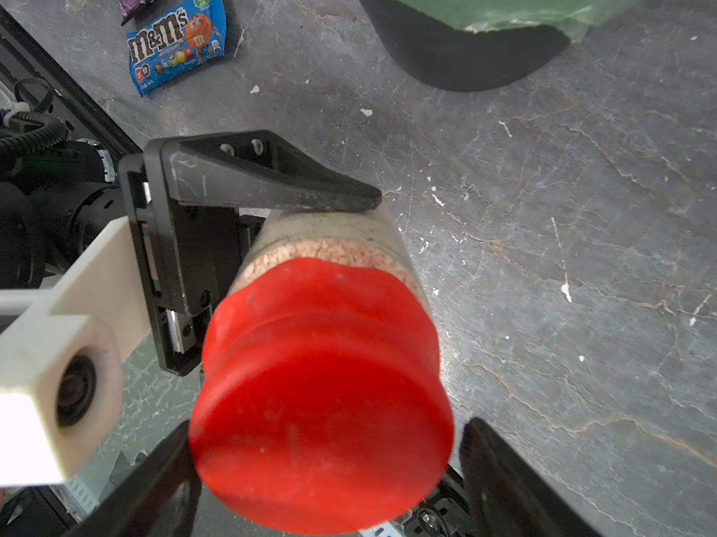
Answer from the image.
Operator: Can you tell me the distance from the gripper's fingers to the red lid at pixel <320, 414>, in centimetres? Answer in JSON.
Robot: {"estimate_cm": 2.7}
